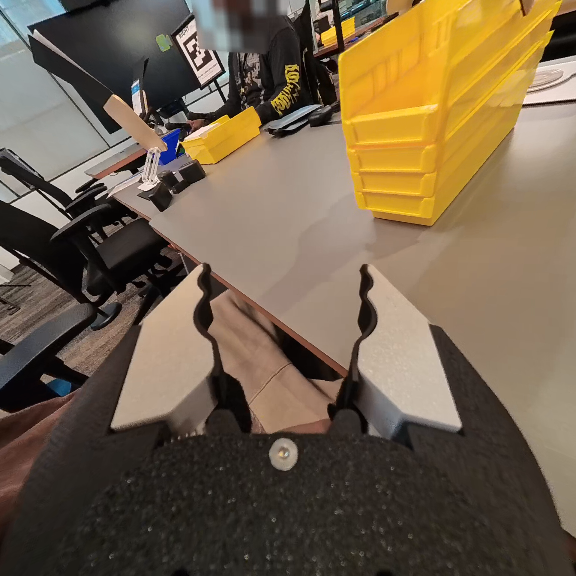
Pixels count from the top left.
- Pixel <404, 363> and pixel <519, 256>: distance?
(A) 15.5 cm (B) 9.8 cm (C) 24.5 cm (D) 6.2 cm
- (C)
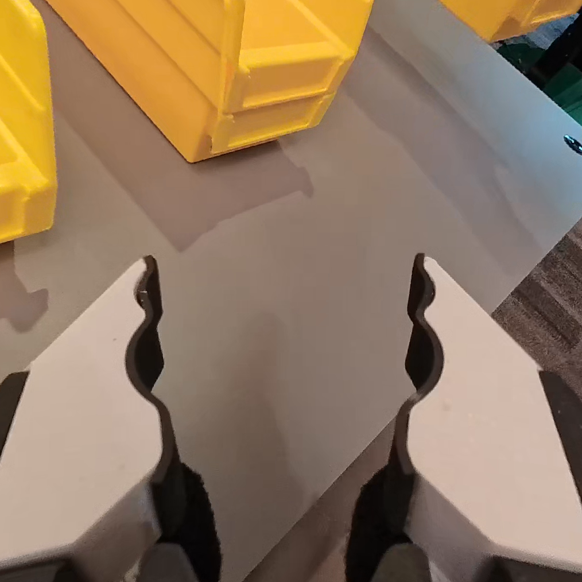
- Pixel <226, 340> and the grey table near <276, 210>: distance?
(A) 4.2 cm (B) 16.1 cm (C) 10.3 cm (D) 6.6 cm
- (C)
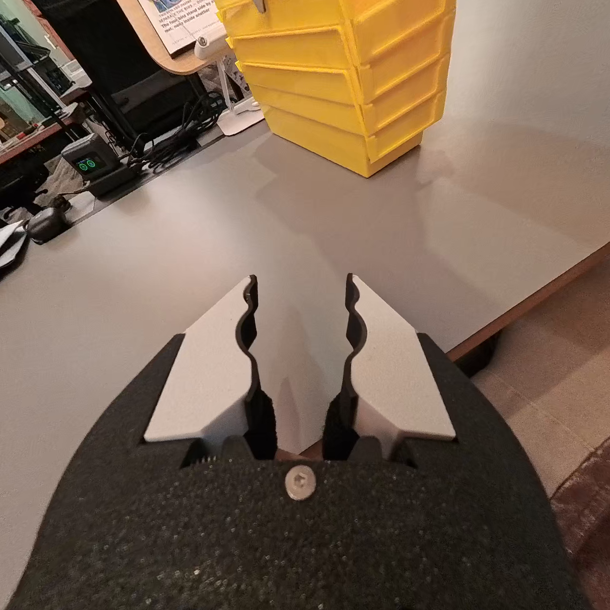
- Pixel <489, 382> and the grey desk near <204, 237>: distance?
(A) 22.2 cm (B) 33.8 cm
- (B)
